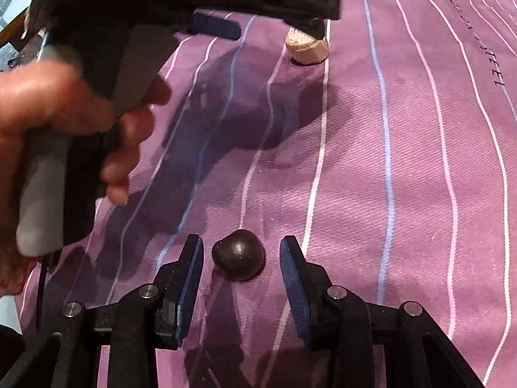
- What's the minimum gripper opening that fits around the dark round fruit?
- I'd say 2.7 centimetres.
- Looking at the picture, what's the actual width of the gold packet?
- This image doesn't seem to have a gold packet in it.
